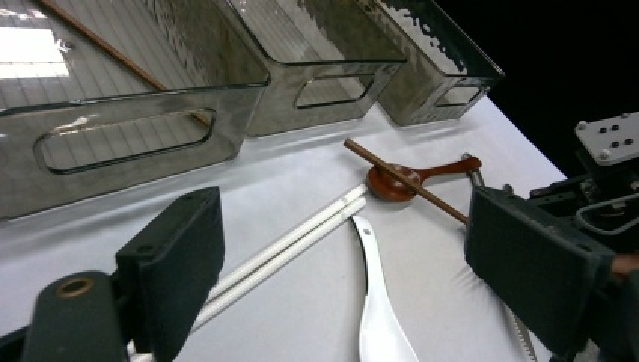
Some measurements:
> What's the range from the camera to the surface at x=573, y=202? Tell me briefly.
The depth is 0.277 metres.
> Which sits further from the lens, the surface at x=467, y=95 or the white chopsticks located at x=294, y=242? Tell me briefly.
That's the surface at x=467, y=95.
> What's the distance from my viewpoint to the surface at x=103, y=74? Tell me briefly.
Roughly 0.238 metres from the viewpoint.
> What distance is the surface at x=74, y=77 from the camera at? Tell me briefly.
0.227 metres.
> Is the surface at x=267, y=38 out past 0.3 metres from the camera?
Yes
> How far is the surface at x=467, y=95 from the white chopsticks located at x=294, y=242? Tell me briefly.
Close to 0.296 metres.
